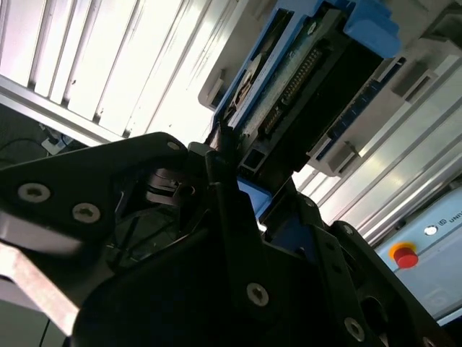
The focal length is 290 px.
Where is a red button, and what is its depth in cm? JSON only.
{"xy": [406, 259], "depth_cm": 39.5}
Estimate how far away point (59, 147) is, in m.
1.290
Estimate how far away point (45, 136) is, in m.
1.285
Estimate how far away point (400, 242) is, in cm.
40.4
